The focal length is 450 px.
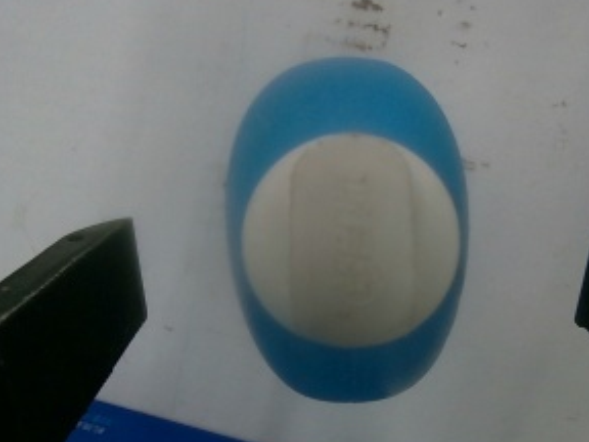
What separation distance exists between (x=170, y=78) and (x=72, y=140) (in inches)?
2.68

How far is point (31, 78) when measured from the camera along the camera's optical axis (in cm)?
25.9

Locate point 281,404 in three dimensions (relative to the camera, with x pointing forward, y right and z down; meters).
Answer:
(0.270, -0.008, 0.111)

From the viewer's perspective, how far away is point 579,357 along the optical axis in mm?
249

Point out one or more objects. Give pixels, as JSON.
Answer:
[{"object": "bottle", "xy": [350, 250]}]

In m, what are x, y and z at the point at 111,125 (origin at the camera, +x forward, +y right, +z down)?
(0.258, -0.104, -0.054)

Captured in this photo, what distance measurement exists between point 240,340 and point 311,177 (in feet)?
0.736

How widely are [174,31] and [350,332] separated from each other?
23.2 cm

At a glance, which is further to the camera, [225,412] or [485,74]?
[225,412]

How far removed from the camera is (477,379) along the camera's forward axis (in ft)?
0.841

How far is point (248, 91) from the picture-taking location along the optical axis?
9.78 inches

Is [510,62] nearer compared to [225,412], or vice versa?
[510,62]

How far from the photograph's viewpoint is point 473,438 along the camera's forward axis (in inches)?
10.28

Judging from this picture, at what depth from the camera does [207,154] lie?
255mm

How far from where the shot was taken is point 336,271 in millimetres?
60

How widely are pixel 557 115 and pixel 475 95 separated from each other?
0.151 ft

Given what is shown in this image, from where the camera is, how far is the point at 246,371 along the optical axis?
269 mm
